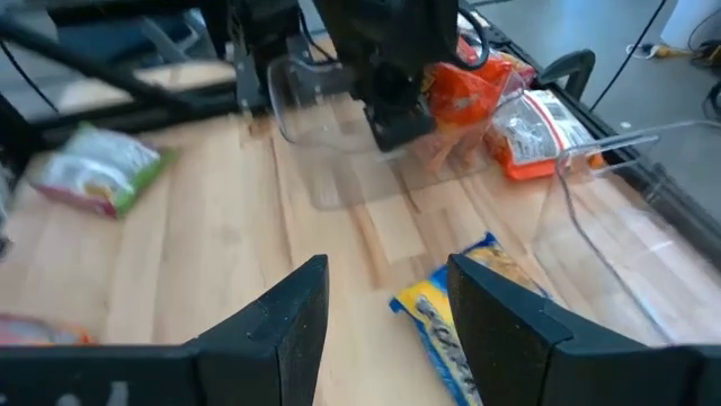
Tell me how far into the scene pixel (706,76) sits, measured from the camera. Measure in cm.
roughly 186.2cm
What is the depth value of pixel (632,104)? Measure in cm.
roughly 177.0cm
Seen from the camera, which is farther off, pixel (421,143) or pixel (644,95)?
pixel (644,95)
